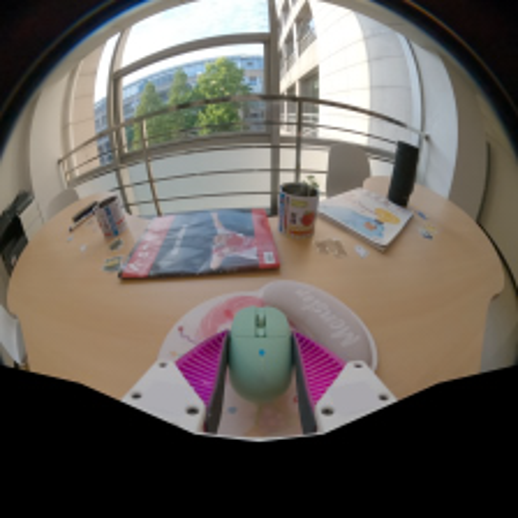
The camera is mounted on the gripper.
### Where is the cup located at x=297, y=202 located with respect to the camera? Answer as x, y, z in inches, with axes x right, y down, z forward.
(2.5, -3.7, 12.9)

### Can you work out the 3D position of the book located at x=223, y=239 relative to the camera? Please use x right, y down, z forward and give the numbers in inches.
(-2.6, -1.4, 14.4)

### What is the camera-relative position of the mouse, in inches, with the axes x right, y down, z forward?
(0.0, 2.4, 5.1)

